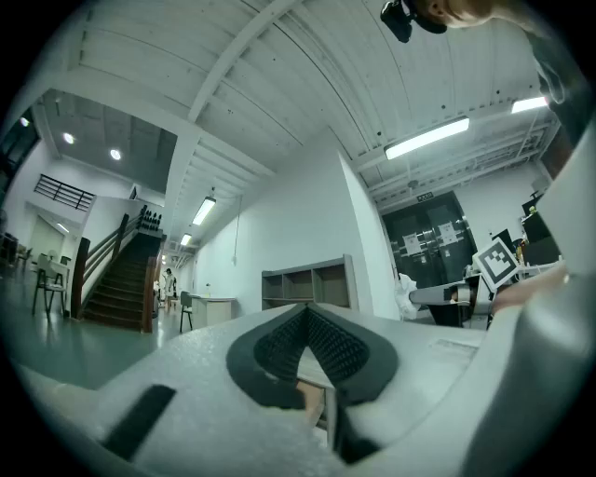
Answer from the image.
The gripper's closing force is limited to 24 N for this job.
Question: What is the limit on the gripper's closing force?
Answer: The closing force is limited to 24 N.

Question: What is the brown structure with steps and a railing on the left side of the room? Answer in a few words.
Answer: A staircase

Question: Is it the case that the point at (194,281) is closer to the camera than the point at (214,255)? Answer in JSON.
Answer: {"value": false}

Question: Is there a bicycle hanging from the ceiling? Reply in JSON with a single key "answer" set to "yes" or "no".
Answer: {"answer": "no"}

Question: Which one's further back, the point at (369,248) or the spot located at (406,292)? Answer in JSON.
Answer: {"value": "point at (369,248)"}

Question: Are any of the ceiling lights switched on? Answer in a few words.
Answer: Yes, they are on.

